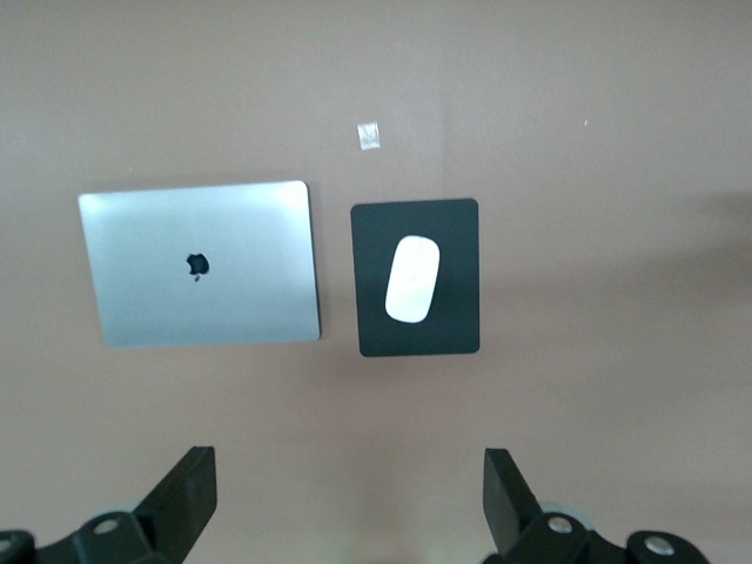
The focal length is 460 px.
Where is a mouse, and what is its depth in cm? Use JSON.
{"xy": [413, 279], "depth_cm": 59.9}
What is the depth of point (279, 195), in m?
0.578
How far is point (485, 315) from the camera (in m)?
0.606
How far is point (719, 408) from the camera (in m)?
0.616
